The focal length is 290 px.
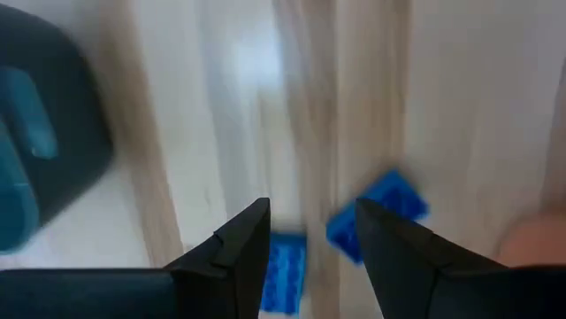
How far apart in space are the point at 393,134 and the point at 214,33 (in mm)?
132

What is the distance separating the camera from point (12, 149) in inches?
5.57

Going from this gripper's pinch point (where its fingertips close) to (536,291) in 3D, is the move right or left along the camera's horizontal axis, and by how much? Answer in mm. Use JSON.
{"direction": "right", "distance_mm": 23}

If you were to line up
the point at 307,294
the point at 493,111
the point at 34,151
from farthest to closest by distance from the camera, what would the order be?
the point at 307,294, the point at 493,111, the point at 34,151

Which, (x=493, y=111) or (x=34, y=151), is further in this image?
(x=493, y=111)

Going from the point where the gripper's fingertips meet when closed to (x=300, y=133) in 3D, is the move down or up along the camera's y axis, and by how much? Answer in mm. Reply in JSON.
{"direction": "up", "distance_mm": 39}

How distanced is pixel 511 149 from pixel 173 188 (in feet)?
0.784

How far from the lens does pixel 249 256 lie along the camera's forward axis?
0.235 feet

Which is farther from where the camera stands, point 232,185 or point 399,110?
point 232,185

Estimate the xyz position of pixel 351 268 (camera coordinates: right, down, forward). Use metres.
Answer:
(0.054, 0.086, 0.232)

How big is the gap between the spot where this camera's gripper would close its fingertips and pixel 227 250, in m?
0.050

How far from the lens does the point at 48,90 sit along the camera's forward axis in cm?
16.9

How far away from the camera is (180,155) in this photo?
0.212 metres

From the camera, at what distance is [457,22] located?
6.40 inches

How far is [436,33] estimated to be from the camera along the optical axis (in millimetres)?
166

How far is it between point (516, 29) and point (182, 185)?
0.238 m

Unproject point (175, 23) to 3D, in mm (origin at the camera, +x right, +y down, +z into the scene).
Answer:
(-69, -87, 179)

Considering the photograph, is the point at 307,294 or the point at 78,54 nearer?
the point at 78,54

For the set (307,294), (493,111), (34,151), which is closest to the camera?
(34,151)

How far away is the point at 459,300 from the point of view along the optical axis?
0.169 feet

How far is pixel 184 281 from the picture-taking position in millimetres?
38

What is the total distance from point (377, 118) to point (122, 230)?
224 millimetres

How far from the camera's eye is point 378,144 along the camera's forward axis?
19.3 cm

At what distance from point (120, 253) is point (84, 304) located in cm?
25.4

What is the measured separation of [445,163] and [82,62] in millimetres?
257

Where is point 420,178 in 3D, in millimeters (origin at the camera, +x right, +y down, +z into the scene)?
(94, 11, 198)

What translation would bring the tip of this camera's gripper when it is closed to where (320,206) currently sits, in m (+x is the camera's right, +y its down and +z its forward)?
(0.016, 0.013, 0.105)
